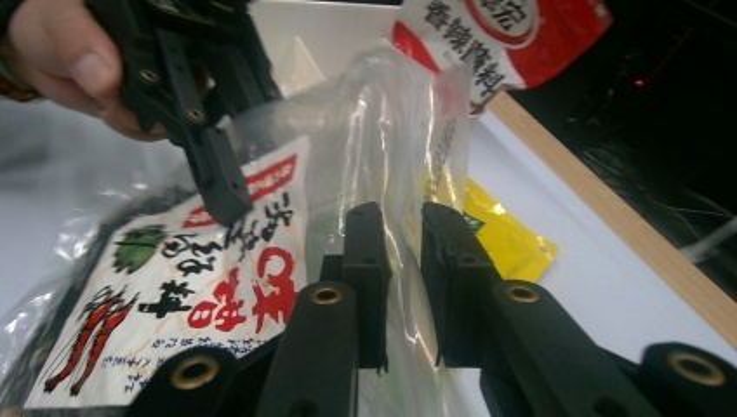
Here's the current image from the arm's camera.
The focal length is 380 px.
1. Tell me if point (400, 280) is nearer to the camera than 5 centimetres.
Nope
